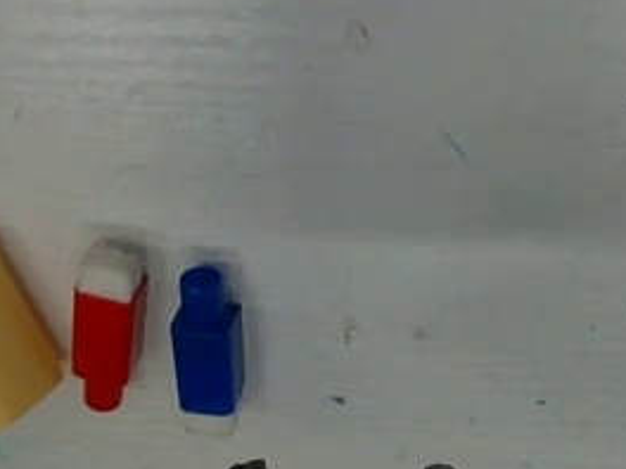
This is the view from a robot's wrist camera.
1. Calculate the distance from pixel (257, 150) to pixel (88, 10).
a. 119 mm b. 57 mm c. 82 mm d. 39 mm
d
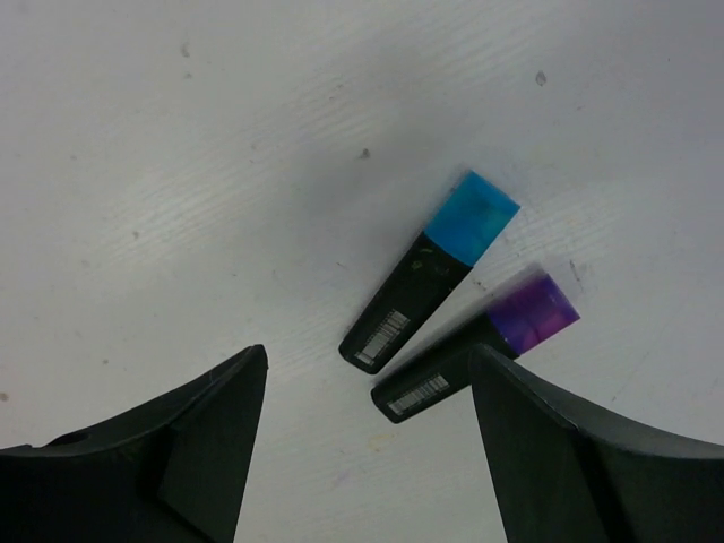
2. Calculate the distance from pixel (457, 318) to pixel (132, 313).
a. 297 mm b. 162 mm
b
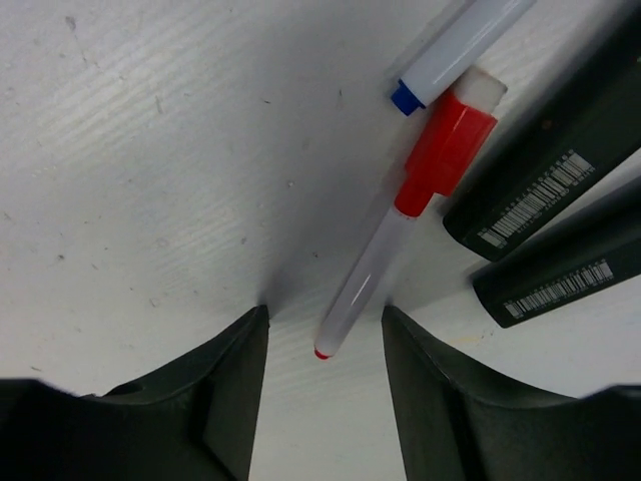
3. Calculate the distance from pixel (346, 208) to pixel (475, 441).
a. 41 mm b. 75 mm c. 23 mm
b
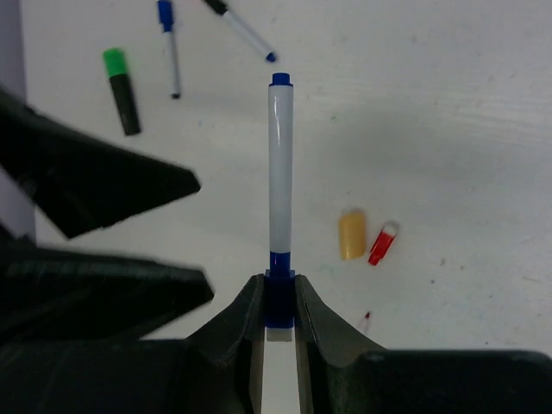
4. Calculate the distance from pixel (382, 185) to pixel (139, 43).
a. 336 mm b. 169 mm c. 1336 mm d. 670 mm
a
